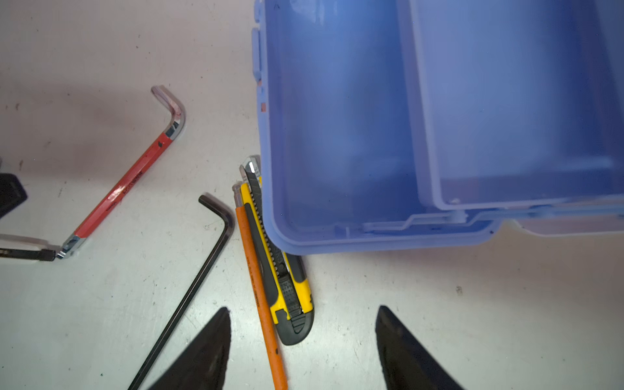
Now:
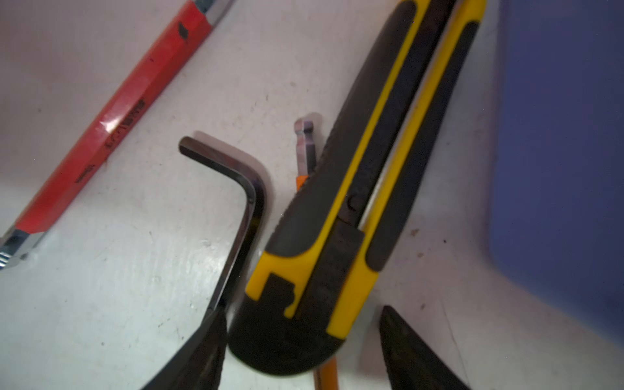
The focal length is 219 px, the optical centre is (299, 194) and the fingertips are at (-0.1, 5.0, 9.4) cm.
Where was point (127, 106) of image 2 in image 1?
[134, 174]
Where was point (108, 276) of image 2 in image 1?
[118, 258]
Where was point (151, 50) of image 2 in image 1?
[146, 152]
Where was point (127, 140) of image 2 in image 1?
[132, 189]
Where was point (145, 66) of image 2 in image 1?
[143, 158]
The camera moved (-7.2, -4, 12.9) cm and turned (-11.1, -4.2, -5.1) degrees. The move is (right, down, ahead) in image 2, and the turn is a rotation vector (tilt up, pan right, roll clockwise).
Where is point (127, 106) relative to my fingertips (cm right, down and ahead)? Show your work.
Same point in image 1: (134, 174)
Lens distortion: small
Without the rotation = (134, 174) rotated by (11.1, 4.2, 5.1) degrees = (156, 118)
Parallax in x = 156 - 127 = 29 px
Pixels from centre = 156 - 299 = -143 px
Depth = (focal length * move right - pixels from centre * move ahead) / parallax = (219 * (-7.2) - (-143) * 12.9) / 29 = (-1576.8 - (-1844.7)) / 29 = 267.9 / 29 = 9.2 cm
Right of the camera: about -7.3 cm
Down from the camera: about -3.5 cm
Offset = (right, down, depth) - fingertips = (-7.3, -3.5, 9.2) - (-0.1, 5.0, 9.4) = (-7.2, -8.5, -0.2) cm
If I closed now, would that point be between the fingertips? no
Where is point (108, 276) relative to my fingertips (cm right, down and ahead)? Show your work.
Same point in image 1: (118, 258)
Lens distortion: small
Without the rotation = (118, 258) rotated by (11.1, 4.2, 5.1) degrees = (145, 198)
Parallax in y = 198 - 276 = -78 px
Pixels from centre = 198 - 194 = 4 px
Depth = (focal length * move down - pixels from centre * move ahead) / parallax = (219 * (-4) - 4 * 12.9) / (-78) = (-876 - 51.6) / (-78) = -927.6 / (-78) = 11.9 cm
Right of the camera: about -10.4 cm
Down from the camera: about 4.2 cm
Offset = (right, down, depth) - fingertips = (-10.4, 4.2, 11.9) - (-0.1, 5.0, 9.4) = (-10.3, -0.8, 2.5) cm
If I closed now, would that point be between the fingertips? no
